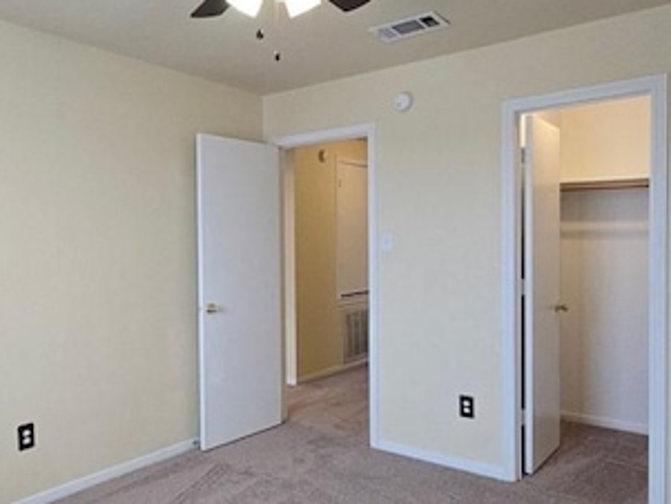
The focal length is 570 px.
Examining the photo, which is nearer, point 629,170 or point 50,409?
point 50,409

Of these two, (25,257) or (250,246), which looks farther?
(250,246)

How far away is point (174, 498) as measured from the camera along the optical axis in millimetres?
2828

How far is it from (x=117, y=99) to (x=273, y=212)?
137 cm

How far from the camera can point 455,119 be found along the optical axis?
348 centimetres

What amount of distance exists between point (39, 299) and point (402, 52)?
2413 mm

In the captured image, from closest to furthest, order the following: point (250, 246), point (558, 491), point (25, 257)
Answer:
point (25, 257), point (558, 491), point (250, 246)

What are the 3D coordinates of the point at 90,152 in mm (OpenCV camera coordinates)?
(-1359, -543, 2940)

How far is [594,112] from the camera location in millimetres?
4350

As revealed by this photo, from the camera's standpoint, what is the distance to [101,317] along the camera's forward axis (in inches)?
118

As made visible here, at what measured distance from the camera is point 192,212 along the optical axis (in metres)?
3.60

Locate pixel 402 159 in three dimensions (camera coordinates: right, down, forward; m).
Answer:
(0.36, -0.57, 3.64)

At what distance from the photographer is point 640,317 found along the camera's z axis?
14.0 ft

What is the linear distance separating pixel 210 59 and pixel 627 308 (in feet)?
10.7

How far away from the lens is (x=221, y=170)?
3.63 metres

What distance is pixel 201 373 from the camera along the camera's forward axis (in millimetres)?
3533

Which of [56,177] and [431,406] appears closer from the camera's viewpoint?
[56,177]

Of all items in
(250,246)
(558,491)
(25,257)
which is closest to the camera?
(25,257)

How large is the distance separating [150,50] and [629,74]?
241 centimetres

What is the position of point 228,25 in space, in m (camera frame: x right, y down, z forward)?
(-0.54, -1.10, 2.73)

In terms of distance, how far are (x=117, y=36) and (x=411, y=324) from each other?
93.0 inches

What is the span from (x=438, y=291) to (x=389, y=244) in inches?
16.4

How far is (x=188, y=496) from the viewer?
286 centimetres
